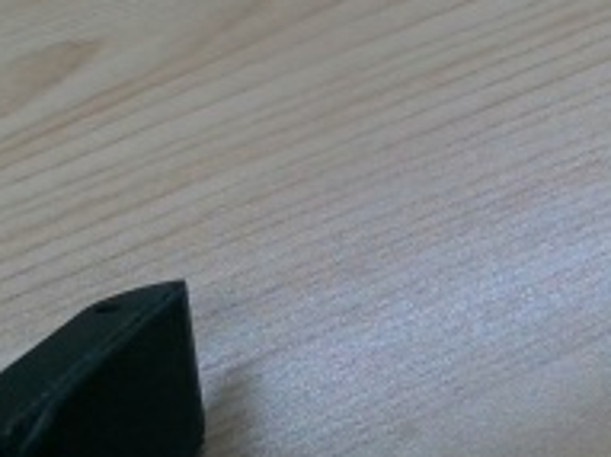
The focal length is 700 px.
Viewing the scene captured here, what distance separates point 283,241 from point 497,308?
0.118 feet

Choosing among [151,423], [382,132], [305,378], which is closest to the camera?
[151,423]

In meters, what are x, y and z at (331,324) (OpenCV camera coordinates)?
(0.004, 0.015, 0.106)

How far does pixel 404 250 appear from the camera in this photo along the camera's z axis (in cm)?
11.0

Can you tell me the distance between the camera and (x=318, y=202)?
0.386 ft

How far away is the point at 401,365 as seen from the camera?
0.100 metres

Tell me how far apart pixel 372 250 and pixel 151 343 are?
0.042 meters

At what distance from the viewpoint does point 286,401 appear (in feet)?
0.331

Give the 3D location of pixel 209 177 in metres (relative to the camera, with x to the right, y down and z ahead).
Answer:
(-0.016, -0.008, 0.124)

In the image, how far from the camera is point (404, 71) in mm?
129

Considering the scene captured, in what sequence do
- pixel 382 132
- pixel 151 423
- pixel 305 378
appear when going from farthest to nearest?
pixel 382 132 → pixel 305 378 → pixel 151 423

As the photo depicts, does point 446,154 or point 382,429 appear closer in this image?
point 382,429

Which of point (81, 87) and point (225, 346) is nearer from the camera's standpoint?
point (225, 346)

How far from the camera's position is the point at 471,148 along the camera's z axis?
0.118 meters

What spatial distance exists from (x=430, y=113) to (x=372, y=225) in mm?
25

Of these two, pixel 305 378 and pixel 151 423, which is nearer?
pixel 151 423

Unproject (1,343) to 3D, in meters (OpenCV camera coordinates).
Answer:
(-0.045, 0.018, 0.114)

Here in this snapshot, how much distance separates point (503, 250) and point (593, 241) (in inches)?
0.58

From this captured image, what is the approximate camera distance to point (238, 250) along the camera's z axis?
0.115 metres

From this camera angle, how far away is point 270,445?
0.321ft

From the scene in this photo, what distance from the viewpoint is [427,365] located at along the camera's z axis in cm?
10.0

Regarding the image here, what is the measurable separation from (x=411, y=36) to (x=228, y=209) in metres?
0.049

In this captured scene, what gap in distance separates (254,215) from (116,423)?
2.00 inches
